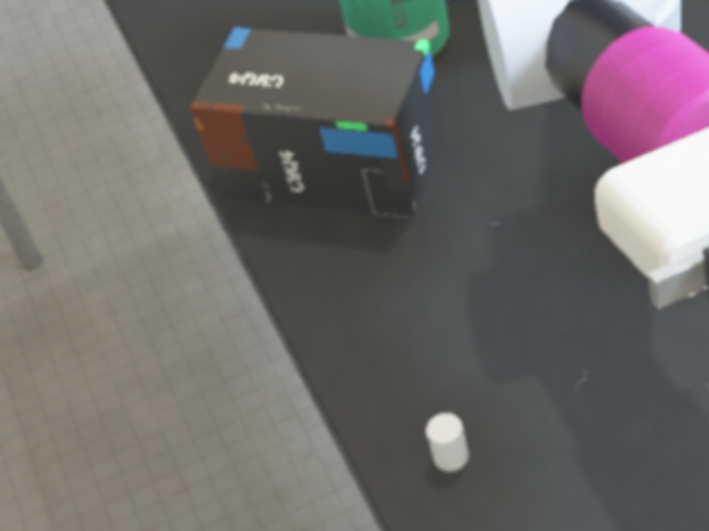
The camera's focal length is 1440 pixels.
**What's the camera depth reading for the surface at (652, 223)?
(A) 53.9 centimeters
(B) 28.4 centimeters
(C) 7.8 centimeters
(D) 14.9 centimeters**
(A) 53.9 centimeters

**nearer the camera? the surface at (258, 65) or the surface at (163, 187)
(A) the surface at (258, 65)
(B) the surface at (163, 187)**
(A) the surface at (258, 65)

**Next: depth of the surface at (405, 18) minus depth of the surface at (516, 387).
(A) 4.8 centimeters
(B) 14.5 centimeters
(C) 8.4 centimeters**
(B) 14.5 centimeters

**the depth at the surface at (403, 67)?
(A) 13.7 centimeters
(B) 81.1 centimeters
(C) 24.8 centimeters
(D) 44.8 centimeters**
(B) 81.1 centimeters

